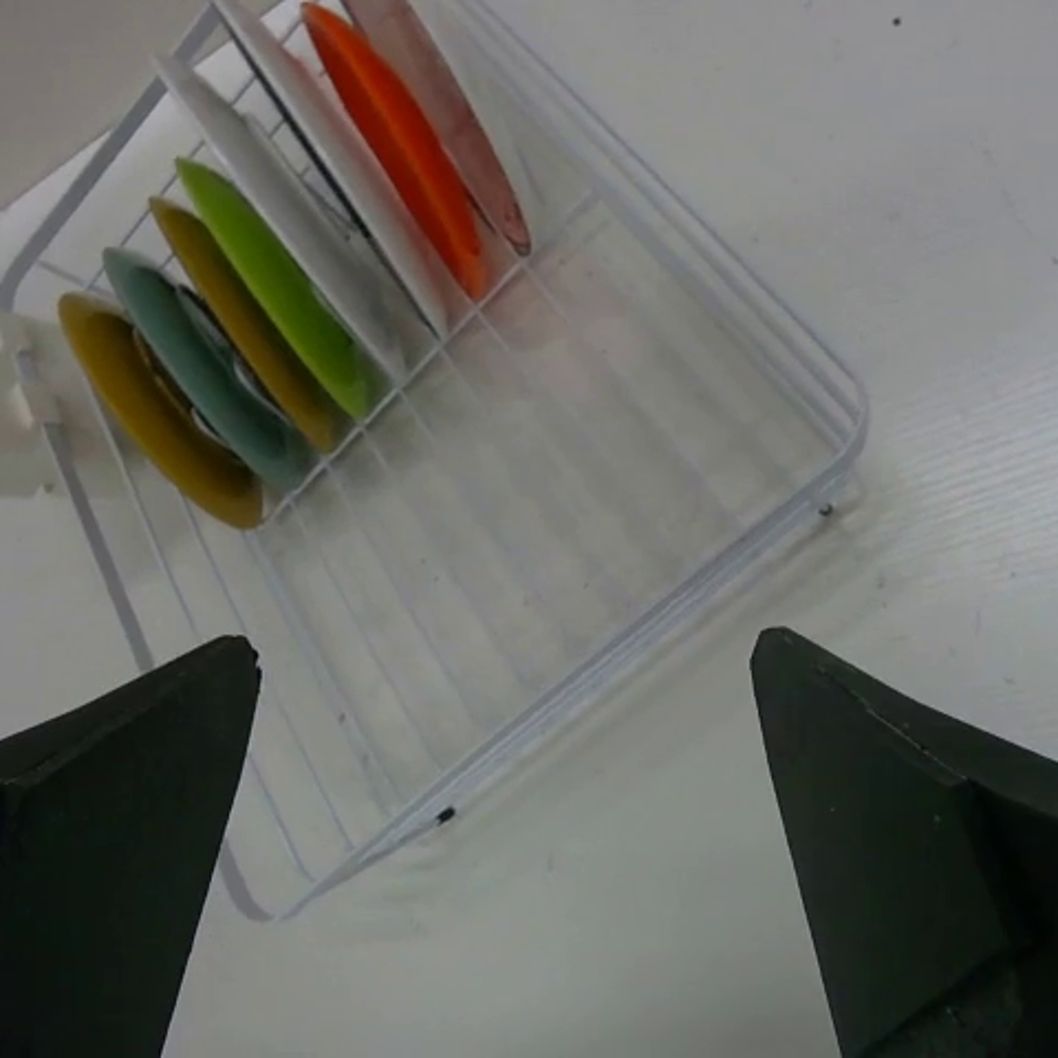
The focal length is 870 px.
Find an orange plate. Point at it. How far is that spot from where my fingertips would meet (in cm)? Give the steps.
Where the fingertips would meet: pixel (502, 648), depth ≈ 14.9 cm
Orange plate: pixel (380, 104), depth ≈ 34.7 cm
Ahead = object depth - fingertip depth = 34.7 - 14.9 = 19.8 cm
Right of the fingertips ≈ -5.6 cm
Down from the fingertips ≈ -19.2 cm
Total distance = sqrt(ahead^2 + right^2 + down^2) = sqrt(19.8^2 + (-5.6)^2 + (-19.2)^2) = 28.1 cm
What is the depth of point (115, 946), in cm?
9.9
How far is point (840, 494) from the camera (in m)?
0.367
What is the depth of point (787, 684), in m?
0.129
